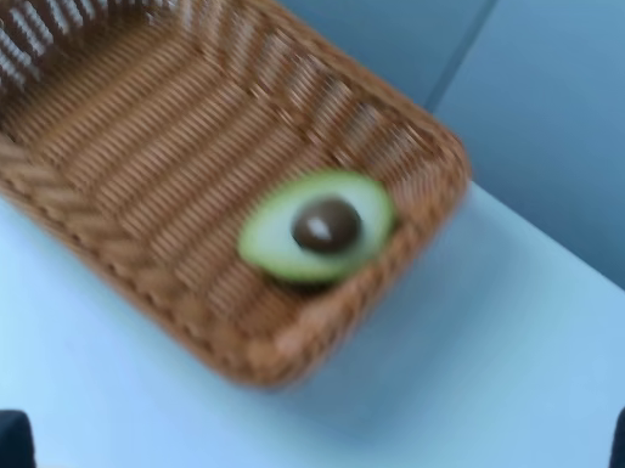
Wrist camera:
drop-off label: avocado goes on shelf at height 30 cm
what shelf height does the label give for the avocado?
30 cm

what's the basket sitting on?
a plain white surface

How far across, left or right, is the avocado seen at x=320, y=226 from the jaws, in centimeters? Format: JSON Positive means right.
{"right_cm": 1.7}

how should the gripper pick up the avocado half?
gently, by its outer sides

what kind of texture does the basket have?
woven, wicker-like

Advance the TCP 60 cm along its approach direction: would it remain short of the avocado seen at x=320, y=226? Format: JSON
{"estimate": false}

